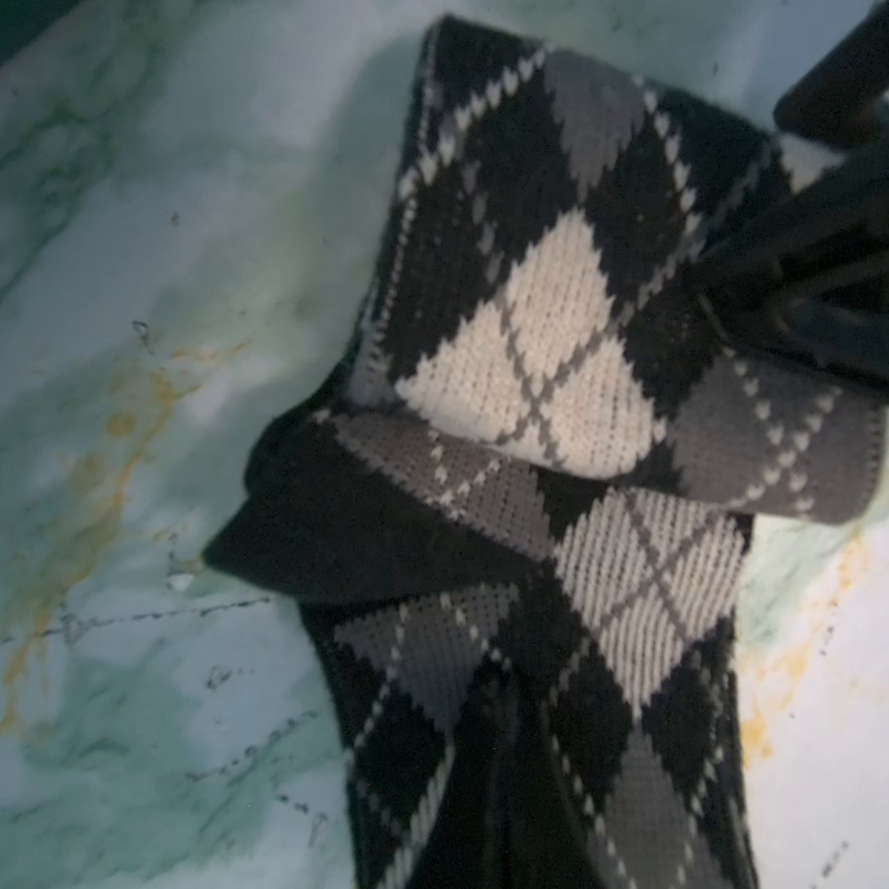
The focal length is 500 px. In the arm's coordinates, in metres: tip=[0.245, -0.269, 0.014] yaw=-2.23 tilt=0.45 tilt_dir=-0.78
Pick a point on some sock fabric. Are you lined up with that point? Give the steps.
Sock fabric: pixel (575, 365)
Spot straight below the gripper: (491, 681)
Error right in the picture ~ 0.011 m
Error up in the picture ~ 0.058 m
Picture right, in the arm's axes = (cos(yaw), sin(yaw)) = (cos(-2.23), sin(-2.23)) = (-0.612, -0.790)
Picture up, in the arm's axes = (-sin(yaw), cos(yaw)) = (0.790, -0.612)
Move = error right * picture right + error up * picture up = 0.011 * (-0.612, -0.790) + 0.058 * (0.790, -0.612) = (0.039, -0.044) m
Goal = tip + move = (0.245, -0.269) + (0.039, -0.044) = (0.284, -0.313) m
Length of the move = sqrt(0.039**2 + (-0.044)**2) = 0.059 m
Lined up (within 0.02 m)? 0.059 >= 0.02, so no
